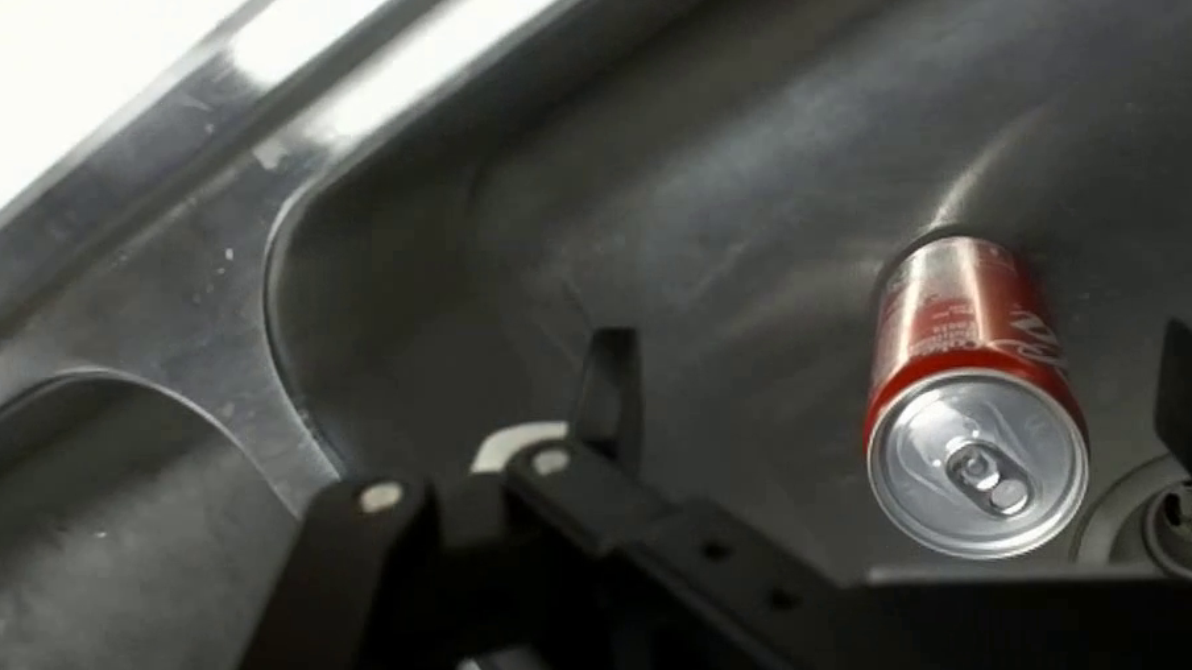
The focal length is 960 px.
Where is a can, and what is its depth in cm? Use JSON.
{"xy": [976, 447], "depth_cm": 23.7}
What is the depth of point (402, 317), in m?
0.29
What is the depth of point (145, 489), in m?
0.45
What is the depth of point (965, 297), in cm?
27.3
